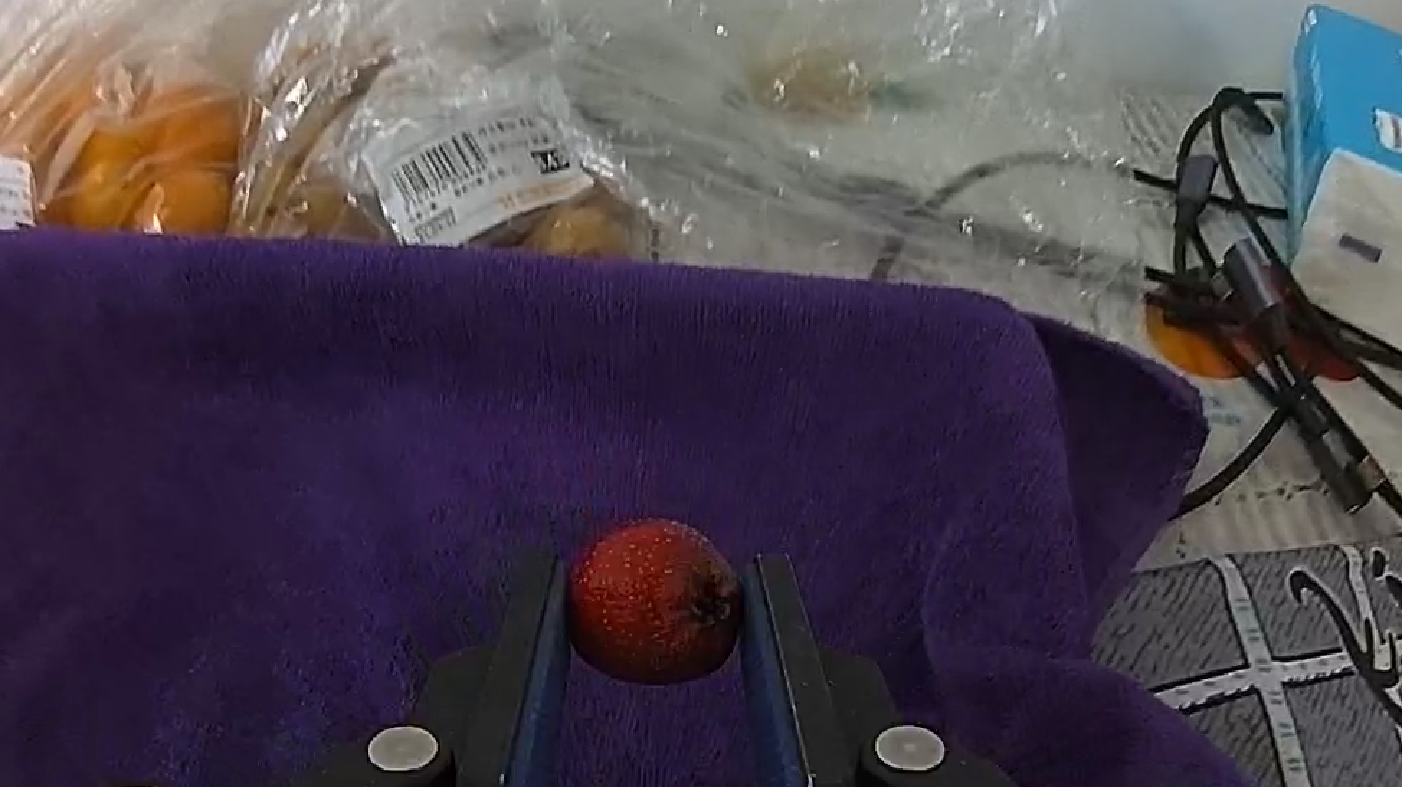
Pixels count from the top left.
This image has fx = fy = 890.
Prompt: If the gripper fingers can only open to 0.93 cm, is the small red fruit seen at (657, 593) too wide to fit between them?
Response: yes

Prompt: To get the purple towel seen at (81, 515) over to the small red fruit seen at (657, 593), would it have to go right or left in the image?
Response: right

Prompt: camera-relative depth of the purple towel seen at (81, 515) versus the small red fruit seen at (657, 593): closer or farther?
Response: farther

